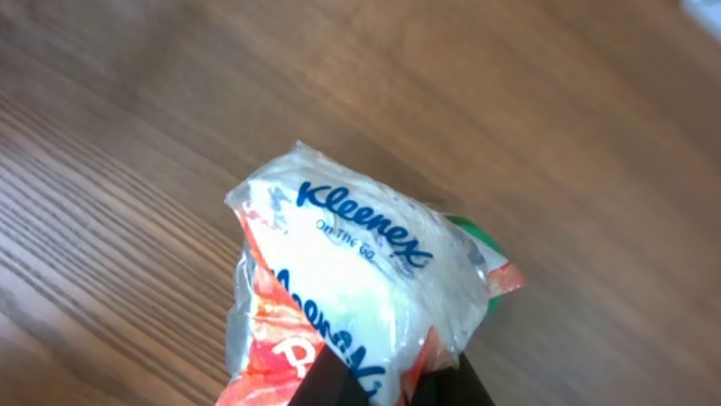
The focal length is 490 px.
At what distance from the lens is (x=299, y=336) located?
0.347 feet

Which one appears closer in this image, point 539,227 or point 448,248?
point 448,248

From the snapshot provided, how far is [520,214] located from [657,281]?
0.444 feet

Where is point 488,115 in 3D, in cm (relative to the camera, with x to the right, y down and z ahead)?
(9.8, -6.7, 36.1)

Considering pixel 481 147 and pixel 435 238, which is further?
pixel 481 147

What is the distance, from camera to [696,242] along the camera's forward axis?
386mm

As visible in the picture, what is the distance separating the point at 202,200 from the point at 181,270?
0.05 meters

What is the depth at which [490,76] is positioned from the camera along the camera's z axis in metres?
0.36

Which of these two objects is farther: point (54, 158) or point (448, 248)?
point (54, 158)

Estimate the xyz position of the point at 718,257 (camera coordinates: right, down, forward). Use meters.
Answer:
(0.303, 0.046, 0.389)

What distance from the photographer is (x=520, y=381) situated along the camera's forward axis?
39.3 centimetres

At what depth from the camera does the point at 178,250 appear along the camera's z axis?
1.187ft

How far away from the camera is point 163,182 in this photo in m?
0.35

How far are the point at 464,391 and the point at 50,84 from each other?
1.217 feet

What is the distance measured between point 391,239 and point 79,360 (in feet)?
1.20

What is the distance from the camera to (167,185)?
0.35 m

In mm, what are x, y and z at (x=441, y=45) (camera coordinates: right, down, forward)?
(60, -117, 352)

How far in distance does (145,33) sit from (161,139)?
7.4 centimetres

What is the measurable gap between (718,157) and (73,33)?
0.50m

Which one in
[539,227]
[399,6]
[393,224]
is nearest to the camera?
[393,224]

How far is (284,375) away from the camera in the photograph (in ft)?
0.36

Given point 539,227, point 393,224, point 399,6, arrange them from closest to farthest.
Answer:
point 393,224 < point 399,6 < point 539,227

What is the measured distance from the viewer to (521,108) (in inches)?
14.24
